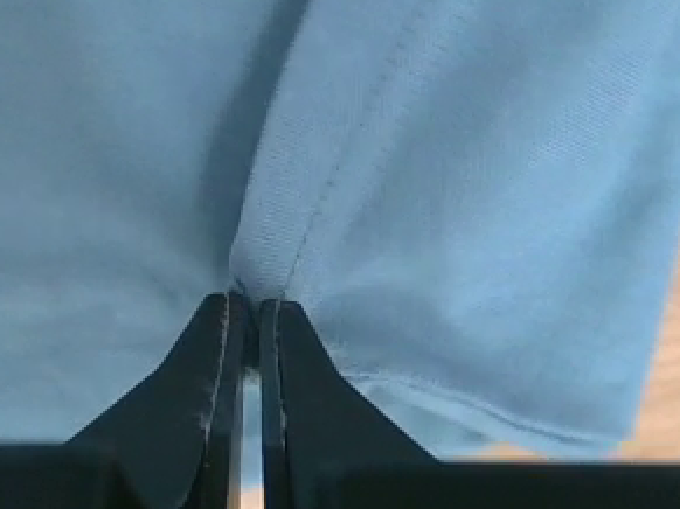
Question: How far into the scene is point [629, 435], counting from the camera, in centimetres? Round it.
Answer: 20 centimetres.

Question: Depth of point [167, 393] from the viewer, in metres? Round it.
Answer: 0.10 metres.

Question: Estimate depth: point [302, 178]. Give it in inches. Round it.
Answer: 6 inches.

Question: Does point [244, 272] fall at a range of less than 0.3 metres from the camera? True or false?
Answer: True.

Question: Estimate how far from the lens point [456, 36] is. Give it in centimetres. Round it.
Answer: 15 centimetres.

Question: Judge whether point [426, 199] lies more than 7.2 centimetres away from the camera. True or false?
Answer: True.

